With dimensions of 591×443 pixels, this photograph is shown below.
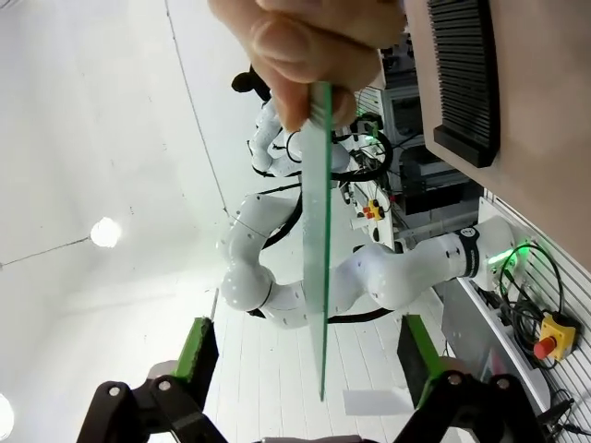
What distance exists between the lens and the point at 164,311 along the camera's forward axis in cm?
394.6

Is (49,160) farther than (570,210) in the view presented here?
Yes

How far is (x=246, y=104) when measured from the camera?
180.97 inches

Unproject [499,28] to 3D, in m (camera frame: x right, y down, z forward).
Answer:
(0.309, -0.306, 0.372)

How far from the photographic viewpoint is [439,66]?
0.578m

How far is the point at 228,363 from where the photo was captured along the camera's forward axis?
3.146m

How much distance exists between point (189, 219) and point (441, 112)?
5.181 meters

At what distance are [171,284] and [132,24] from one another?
149.67 inches

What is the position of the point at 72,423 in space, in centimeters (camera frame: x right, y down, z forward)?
(-237.7, 206.3, 250.0)

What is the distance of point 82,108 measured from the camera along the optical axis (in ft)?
13.308

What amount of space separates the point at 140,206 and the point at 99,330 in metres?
2.177

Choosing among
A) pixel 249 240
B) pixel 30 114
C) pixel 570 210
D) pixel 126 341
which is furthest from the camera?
pixel 30 114

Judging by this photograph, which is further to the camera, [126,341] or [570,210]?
[126,341]

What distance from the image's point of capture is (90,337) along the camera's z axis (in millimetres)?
3662

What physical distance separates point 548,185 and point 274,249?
14.386 ft

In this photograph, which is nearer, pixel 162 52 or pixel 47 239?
pixel 162 52

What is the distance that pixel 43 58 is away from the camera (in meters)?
3.506

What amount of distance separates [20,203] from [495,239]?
574.2cm

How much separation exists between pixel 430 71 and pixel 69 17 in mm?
5281

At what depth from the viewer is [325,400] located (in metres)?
2.644

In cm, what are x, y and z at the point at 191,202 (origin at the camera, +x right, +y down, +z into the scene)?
(-171.3, -43.0, 523.7)

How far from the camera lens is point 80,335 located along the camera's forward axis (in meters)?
3.701

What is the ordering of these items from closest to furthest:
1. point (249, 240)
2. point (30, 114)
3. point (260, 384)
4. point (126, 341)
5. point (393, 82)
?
point (249, 240) → point (393, 82) → point (260, 384) → point (126, 341) → point (30, 114)
